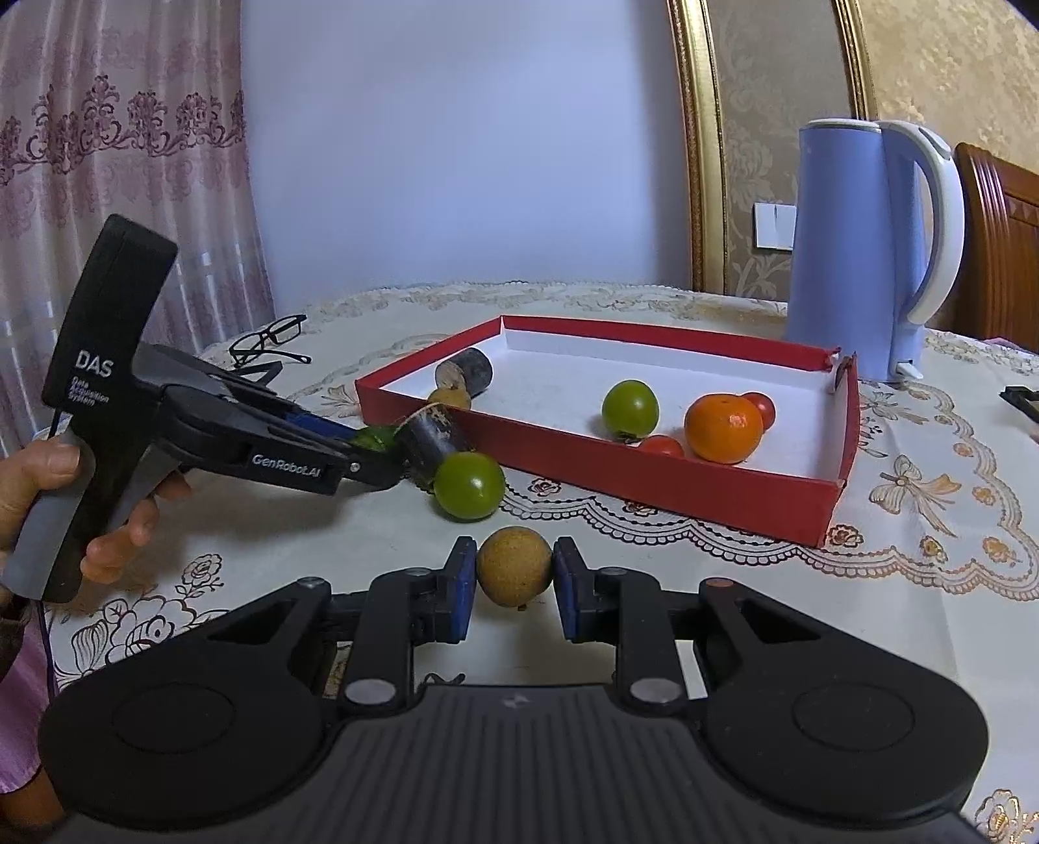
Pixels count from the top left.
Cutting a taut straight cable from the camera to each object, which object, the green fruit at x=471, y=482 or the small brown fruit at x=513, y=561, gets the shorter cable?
The small brown fruit.
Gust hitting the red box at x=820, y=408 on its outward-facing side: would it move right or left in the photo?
Left.
